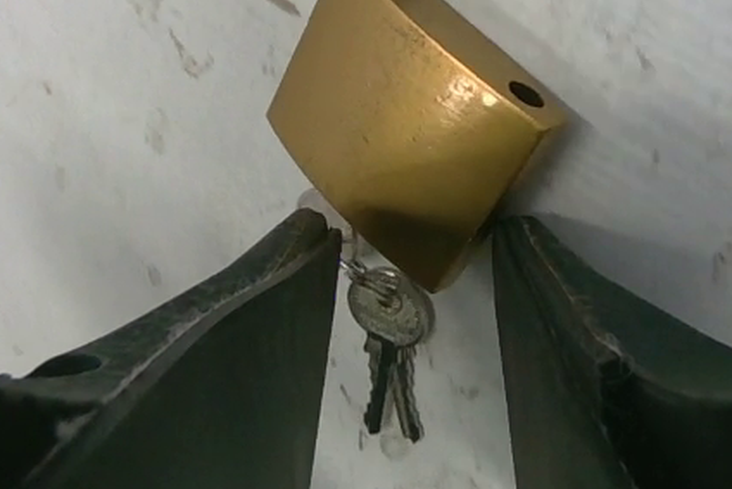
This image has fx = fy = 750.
The straight-line distance between the gripper tips and the brass padlock is 0.9 in.
